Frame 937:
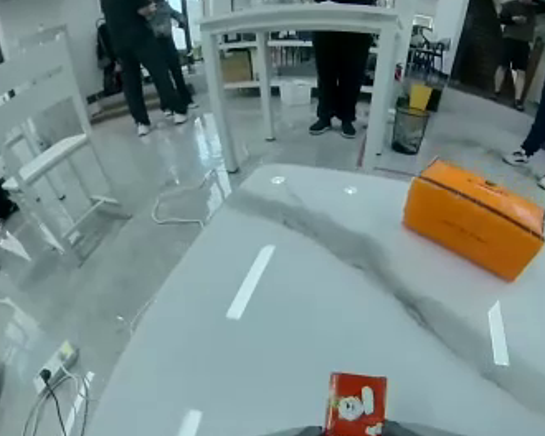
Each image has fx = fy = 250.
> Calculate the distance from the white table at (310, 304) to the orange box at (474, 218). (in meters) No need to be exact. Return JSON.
{"estimate_m": 0.19}
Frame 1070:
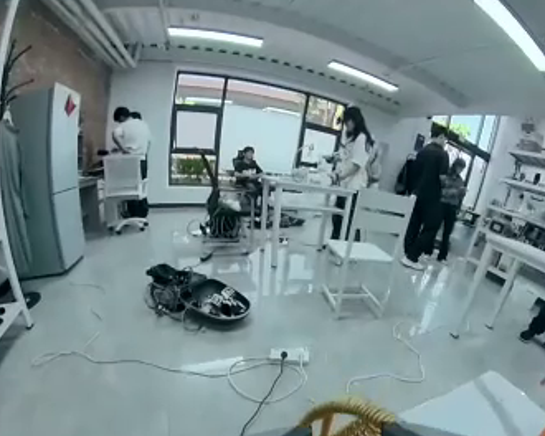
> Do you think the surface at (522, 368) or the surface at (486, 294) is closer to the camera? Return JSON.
{"estimate": "surface at (522, 368)"}
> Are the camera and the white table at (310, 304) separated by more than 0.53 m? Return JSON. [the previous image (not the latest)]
{"estimate": false}
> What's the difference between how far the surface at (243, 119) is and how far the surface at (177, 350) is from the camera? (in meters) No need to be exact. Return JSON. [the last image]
{"estimate_m": 4.19}
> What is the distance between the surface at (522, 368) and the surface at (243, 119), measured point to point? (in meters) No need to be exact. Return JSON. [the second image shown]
{"estimate_m": 5.77}
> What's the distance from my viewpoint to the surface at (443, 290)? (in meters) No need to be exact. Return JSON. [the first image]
{"estimate_m": 0.21}
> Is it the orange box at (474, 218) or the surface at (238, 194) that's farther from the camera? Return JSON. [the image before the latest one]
{"estimate": "surface at (238, 194)"}
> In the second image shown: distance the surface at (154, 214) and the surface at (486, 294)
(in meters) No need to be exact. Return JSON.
{"estimate_m": 5.23}
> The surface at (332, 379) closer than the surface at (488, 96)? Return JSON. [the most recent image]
{"estimate": true}
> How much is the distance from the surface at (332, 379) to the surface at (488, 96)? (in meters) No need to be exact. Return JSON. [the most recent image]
{"estimate_m": 4.91}
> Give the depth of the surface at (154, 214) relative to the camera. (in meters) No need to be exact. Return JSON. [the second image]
{"estimate_m": 4.61}
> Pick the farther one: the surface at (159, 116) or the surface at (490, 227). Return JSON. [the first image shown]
{"estimate": "surface at (159, 116)"}
